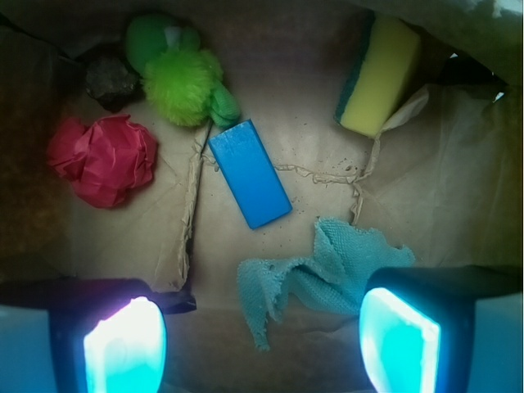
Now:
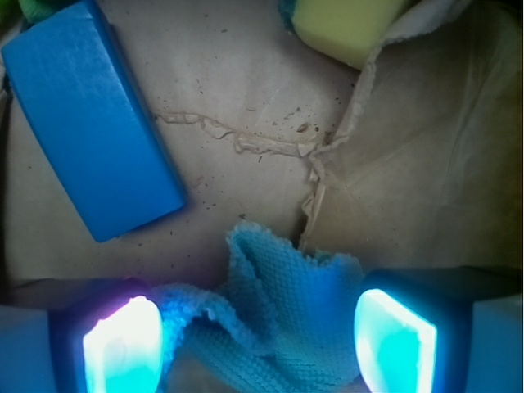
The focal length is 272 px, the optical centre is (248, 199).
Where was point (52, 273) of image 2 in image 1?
[219, 249]
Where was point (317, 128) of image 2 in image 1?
[356, 168]
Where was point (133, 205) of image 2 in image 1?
[269, 210]
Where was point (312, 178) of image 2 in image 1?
[355, 194]
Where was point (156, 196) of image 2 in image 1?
[279, 205]
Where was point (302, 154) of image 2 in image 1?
[349, 182]
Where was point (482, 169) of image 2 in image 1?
[456, 183]
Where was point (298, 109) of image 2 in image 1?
[345, 159]
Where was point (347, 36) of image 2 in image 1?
[365, 128]
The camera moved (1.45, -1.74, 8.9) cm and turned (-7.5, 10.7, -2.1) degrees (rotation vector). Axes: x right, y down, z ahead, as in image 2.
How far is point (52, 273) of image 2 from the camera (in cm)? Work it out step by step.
Match in image 1: (219, 249)
Lens distortion: too large to triangulate
Estimated depth ≈ 9.1 cm
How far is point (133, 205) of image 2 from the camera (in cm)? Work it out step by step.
Match in image 1: (269, 210)
Lens distortion: small
With the camera's turn undone = (269, 210) rotated by (7.5, -10.7, 2.1) degrees = (218, 174)
Parallax in x = 218 − 133 = 85 px
Pixels from centre = 218 − 248 = -30 px
Depth = (focal length × move right − pixels from centre × move ahead) / parallax = (272 × 1.45 − (-30) × 8.9) / 85 = (394.4 − (-267)) / 85 = 661.4 / 85 = 7.8 cm
